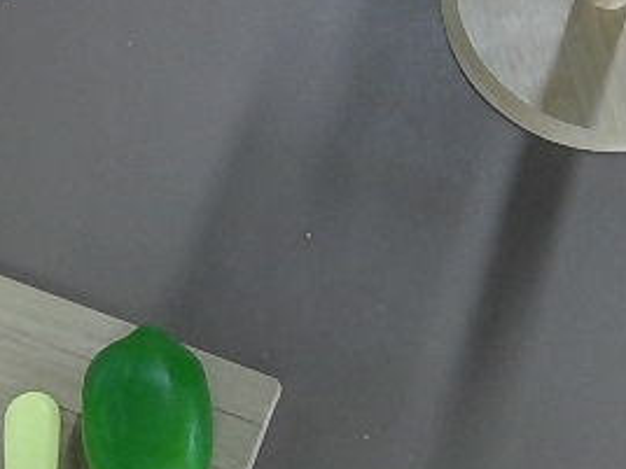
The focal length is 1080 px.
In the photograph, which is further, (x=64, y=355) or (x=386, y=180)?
(x=386, y=180)

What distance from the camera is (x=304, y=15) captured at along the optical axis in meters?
0.515

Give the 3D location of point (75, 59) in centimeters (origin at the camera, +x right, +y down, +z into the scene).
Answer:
(-11.0, -8.1, 50.2)

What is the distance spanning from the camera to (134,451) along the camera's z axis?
38.9 cm

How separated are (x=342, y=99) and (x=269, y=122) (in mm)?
36

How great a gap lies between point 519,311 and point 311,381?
0.318ft

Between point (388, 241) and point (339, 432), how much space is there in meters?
0.088

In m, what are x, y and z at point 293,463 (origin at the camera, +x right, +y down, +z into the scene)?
(-0.008, 0.096, 0.448)

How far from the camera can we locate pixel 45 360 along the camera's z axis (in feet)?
1.449

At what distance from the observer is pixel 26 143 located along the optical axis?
0.488m

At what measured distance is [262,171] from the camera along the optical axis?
1.606ft

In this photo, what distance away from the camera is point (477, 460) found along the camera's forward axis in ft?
1.487

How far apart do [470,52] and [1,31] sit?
218mm

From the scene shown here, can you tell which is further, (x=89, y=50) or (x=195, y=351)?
(x=89, y=50)

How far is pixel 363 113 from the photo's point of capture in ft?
1.644

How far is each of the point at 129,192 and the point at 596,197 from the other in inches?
8.33

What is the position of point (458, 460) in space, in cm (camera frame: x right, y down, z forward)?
(6.1, 9.5, 45.3)

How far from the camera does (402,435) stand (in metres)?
0.455

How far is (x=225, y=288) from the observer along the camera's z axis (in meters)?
0.471

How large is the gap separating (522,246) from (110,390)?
197mm
